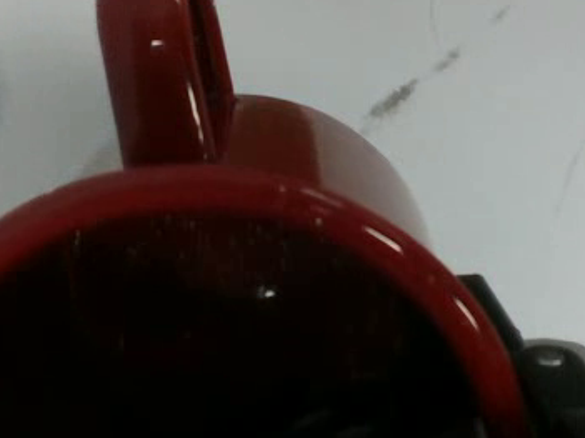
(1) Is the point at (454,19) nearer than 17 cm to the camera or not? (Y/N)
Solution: N
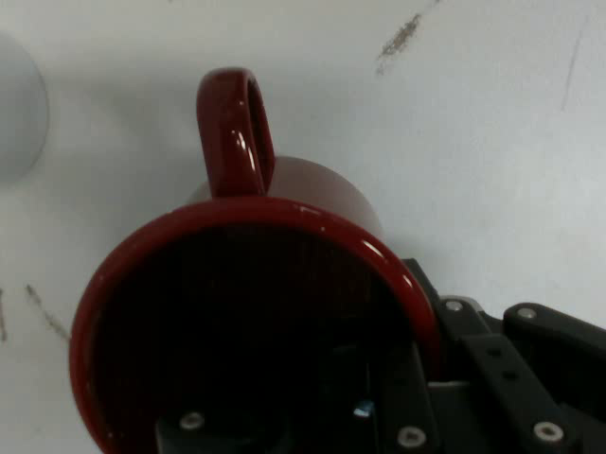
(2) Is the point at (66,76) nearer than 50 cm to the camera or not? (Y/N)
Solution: Y
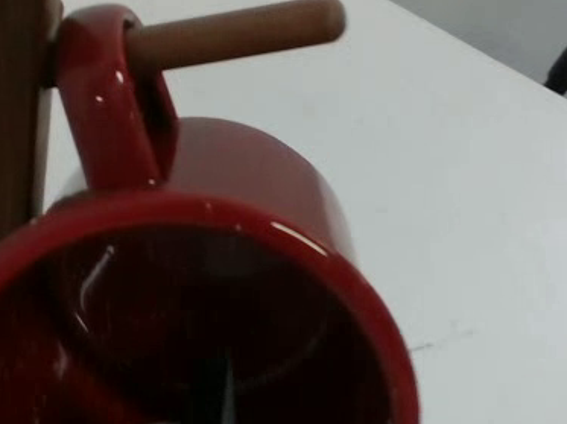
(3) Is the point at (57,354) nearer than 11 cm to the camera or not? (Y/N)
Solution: N
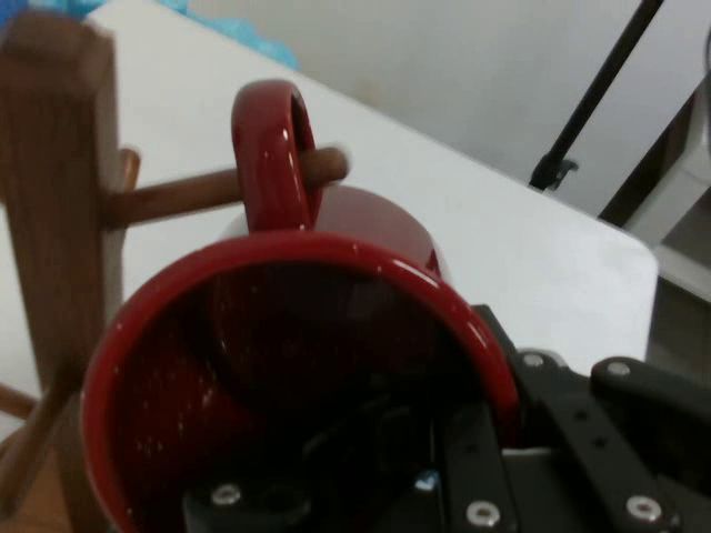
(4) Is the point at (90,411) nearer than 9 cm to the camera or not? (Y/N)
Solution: N
